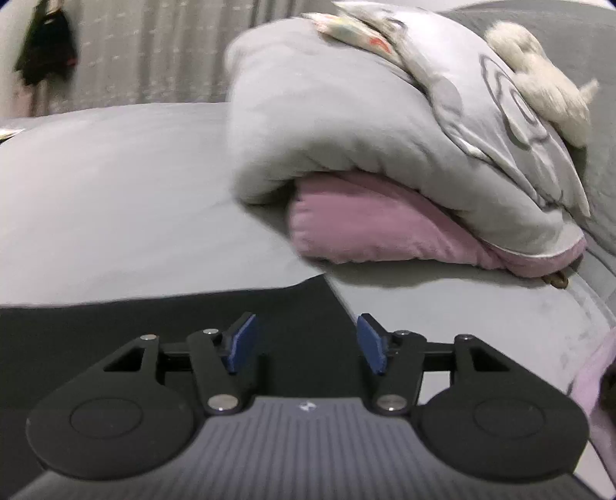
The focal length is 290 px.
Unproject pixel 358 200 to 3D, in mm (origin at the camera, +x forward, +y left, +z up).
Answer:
(268, -46, 49)

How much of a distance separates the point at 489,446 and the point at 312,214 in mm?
259

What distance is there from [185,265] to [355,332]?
6.73 inches

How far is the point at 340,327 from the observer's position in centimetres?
20.7

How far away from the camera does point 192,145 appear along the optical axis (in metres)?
0.551

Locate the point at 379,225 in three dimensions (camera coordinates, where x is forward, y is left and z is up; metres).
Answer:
(0.261, -0.065, 0.024)

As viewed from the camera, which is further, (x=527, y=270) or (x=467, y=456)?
(x=527, y=270)

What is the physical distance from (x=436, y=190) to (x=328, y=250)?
12.3cm

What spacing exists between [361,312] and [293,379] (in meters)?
0.101

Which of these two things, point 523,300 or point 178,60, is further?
point 178,60

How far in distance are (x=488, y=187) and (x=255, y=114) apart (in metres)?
0.280

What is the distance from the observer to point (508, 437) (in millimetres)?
38

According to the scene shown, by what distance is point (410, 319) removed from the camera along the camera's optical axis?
245 millimetres

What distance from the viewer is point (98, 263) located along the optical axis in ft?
0.775

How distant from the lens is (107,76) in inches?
56.54

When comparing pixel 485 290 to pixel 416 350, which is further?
pixel 485 290

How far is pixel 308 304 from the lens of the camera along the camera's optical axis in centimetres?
22.1

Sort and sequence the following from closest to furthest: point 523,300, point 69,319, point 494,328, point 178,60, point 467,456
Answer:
point 467,456
point 69,319
point 494,328
point 523,300
point 178,60

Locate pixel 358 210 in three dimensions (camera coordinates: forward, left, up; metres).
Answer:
(0.266, -0.046, 0.039)

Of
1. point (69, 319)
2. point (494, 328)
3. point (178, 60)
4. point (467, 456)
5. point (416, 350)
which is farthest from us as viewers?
point (178, 60)

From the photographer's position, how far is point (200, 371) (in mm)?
69

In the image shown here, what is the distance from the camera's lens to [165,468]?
0.035m

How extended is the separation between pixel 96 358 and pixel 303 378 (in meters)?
0.139
